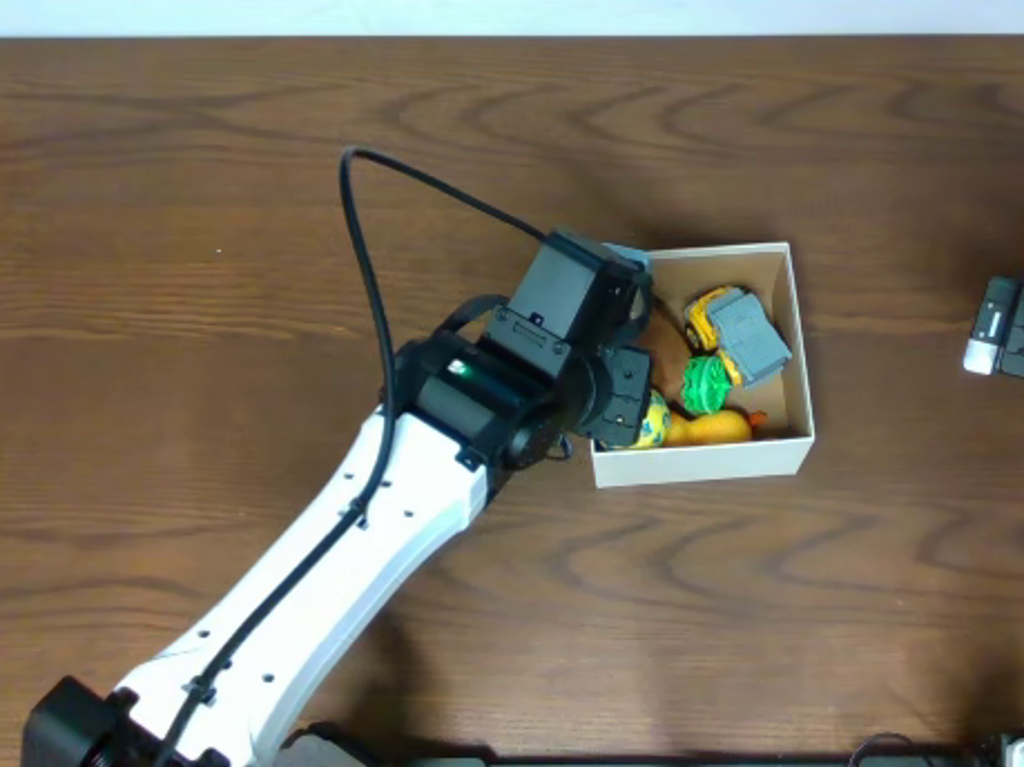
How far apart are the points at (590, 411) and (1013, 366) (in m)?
0.293
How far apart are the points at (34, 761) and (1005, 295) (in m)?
0.630
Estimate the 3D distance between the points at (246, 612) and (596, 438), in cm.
29.2
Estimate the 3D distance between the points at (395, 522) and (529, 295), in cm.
15.2
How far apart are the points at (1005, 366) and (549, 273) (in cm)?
33.8
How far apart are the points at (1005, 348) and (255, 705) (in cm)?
52.3
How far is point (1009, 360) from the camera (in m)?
0.693
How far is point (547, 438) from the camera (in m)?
0.542
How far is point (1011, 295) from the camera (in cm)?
71.3
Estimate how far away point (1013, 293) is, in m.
0.713
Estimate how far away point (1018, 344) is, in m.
0.692
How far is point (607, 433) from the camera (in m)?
0.673
